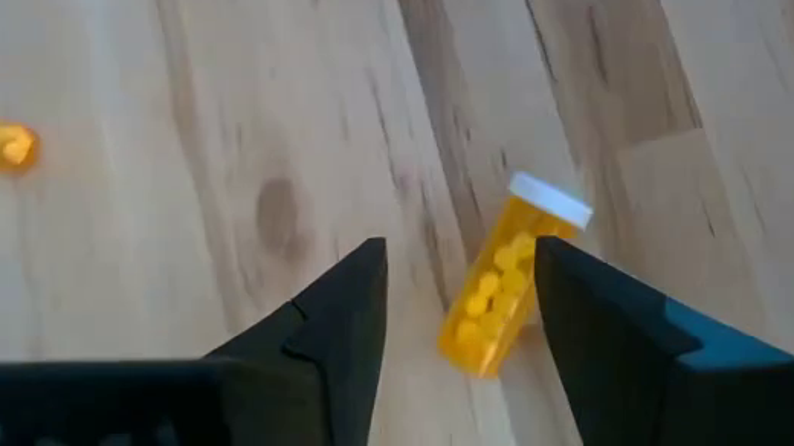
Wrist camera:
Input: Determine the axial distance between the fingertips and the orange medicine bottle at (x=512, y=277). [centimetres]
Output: 3.9 cm.
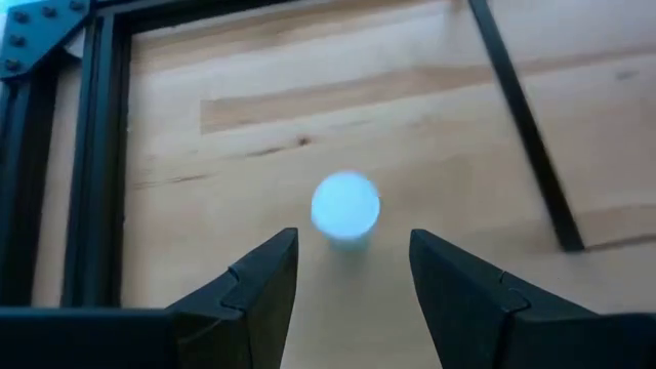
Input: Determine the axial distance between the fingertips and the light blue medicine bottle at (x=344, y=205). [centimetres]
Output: 3.3 cm.
